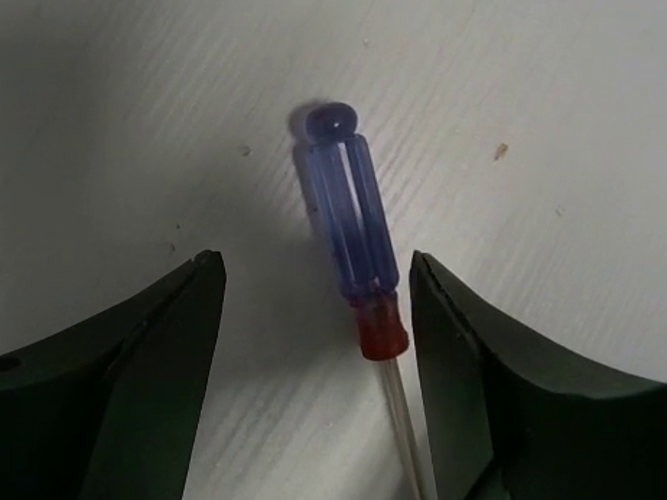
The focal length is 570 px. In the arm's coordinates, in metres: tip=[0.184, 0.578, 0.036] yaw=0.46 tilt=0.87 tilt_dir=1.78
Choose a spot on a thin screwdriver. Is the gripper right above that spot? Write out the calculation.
Thin screwdriver: at (344, 181)
Spot straight below the gripper: (303, 257)
Offset right in the picture ≈ 0.009 m
Offset up in the picture ≈ 0.022 m
Picture right, in the arm's axes = (cos(yaw), sin(yaw)) = (cos(0.46), sin(0.46)) = (0.896, 0.444)
Picture up, in the arm's axes = (-sin(yaw), cos(yaw)) = (-0.444, 0.896)
Move = offset right × picture right + offset up × picture up = 0.009 × (0.896, 0.444) + 0.022 × (-0.444, 0.896) = (-0.002, 0.024) m
Target = tip + move = (0.184, 0.578) + (-0.002, 0.024) = (0.182, 0.602) m
Distance to move = √((-0.002)² + 0.024²) = 0.024 m
Lined up (within 0.02 m)? 0.024 ≥ 0.02, so no
